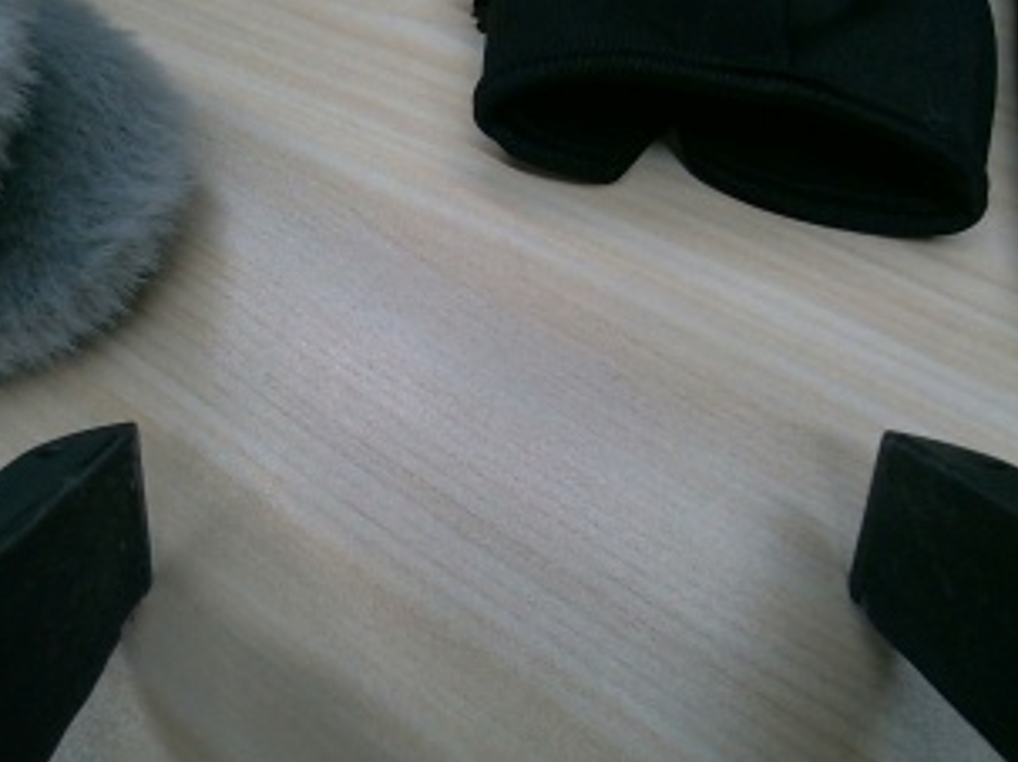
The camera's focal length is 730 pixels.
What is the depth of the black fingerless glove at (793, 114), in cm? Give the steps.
Physical size ≈ 8.4 cm
Edges: (475, 114), (989, 114)
Size in pixels = 989 - 475 = 514 px
Depth = focal length · physical size / size in pixels = 730 · 8.4 / 514 = 11.9 cm
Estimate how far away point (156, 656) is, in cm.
9.3
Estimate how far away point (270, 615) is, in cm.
9.5
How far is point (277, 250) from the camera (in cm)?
12.2
